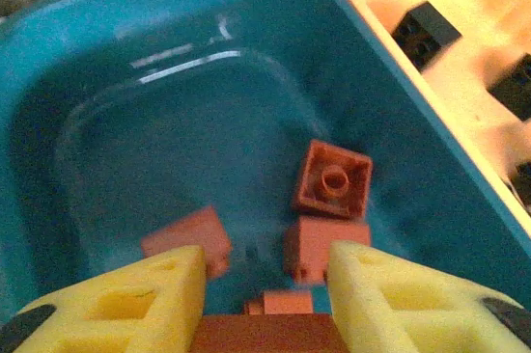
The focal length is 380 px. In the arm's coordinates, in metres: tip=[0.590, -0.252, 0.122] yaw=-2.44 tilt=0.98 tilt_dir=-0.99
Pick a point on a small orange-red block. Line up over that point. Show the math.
Small orange-red block: at (309, 238)
Spot straight below the gripper: (231, 295)
Error right in the image ≈ 0.028 m
Error up in the image ≈ 0.019 m
Image right, in the arm's axes = (cos(yaw), sin(yaw)) = (cos(-2.44), sin(-2.44)) = (-0.764, -0.645)
Image up, in the arm's axes = (-sin(yaw), cos(yaw)) = (0.645, -0.764)
Move = error right * image right + error up * image up = 0.028 * (-0.764, -0.645) + 0.019 * (0.645, -0.764) = (-0.009, -0.033) m
New position = tip + move = (0.590, -0.252) + (-0.009, -0.033) = (0.581, -0.285) m
Distance to move = sqrt((-0.009)^2 + (-0.033)^2) = 0.034 m
Lined up before moving (within 0.02 m)? 0.034 >= 0.02, so no
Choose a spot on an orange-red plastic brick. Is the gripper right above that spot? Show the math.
Orange-red plastic brick: at (335, 174)
Spot straight below the gripper: (231, 295)
Error right in the image ≈ 0.047 m
Error up in the image ≈ 0.054 m
Image right, in the arm's axes = (cos(yaw), sin(yaw)) = (cos(-2.44), sin(-2.44)) = (-0.764, -0.645)
Image up, in the arm's axes = (-sin(yaw), cos(yaw)) = (0.645, -0.764)
Move = error right * image right + error up * image up = 0.047 * (-0.764, -0.645) + 0.054 * (0.645, -0.764) = (-0.001, -0.072) m
New position = tip + move = (0.590, -0.252) + (-0.001, -0.072) = (0.589, -0.324) m
Distance to move = sqrt((-0.001)^2 + (-0.072)^2) = 0.072 m
Lined up (within 0.02 m)? 0.072 >= 0.02, so no
